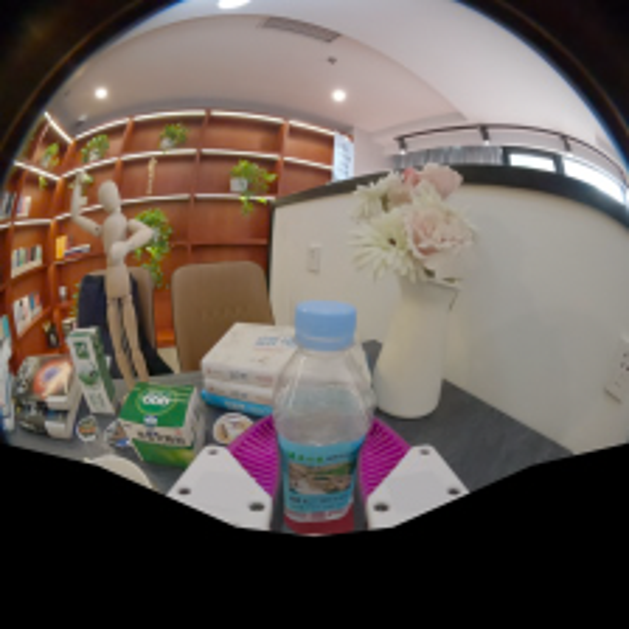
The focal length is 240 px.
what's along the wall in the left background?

wooden shelves with books and plants

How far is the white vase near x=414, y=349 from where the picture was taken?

31.5 cm

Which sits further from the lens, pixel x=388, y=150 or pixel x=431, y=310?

pixel x=388, y=150

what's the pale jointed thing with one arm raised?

it's a mannequin figure, like the posable kind artists use.

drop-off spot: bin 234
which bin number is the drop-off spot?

the drop-off spot is bin 234.

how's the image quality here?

brightly lit but a bit soft, with fisheye distortion

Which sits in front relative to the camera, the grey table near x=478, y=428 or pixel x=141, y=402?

pixel x=141, y=402

